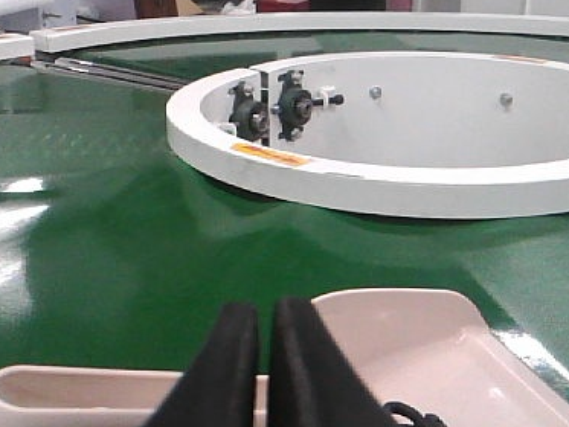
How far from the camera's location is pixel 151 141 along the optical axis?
2.800ft

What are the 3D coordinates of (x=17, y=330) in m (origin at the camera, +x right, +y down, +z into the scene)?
(-0.168, 0.073, 0.479)

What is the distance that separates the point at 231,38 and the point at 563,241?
110.1cm

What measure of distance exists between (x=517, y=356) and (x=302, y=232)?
0.21 m

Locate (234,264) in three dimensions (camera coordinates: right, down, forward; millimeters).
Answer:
(-38, 38, 568)

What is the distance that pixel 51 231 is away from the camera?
24.50 inches

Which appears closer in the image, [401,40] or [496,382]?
[496,382]

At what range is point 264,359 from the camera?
112mm

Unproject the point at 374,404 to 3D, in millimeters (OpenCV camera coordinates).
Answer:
(10, 21, 86)

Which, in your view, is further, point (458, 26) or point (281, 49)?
point (458, 26)

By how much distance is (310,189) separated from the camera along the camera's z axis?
653 mm

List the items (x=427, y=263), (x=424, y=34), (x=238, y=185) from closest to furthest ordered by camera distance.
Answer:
(x=427, y=263) < (x=238, y=185) < (x=424, y=34)

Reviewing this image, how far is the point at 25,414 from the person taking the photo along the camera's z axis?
25.2cm

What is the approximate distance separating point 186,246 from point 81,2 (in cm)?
166.5

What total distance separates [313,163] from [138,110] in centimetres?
40.2

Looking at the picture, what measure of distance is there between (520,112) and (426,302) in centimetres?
74.7

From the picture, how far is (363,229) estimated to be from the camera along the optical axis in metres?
0.62

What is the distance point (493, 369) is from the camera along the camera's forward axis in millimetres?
438

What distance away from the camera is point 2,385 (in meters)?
0.27

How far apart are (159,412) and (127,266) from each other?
0.49 m

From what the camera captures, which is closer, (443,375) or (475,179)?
(443,375)

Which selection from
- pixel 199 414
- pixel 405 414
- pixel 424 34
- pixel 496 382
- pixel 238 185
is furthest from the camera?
pixel 424 34

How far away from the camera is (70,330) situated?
48.0 centimetres
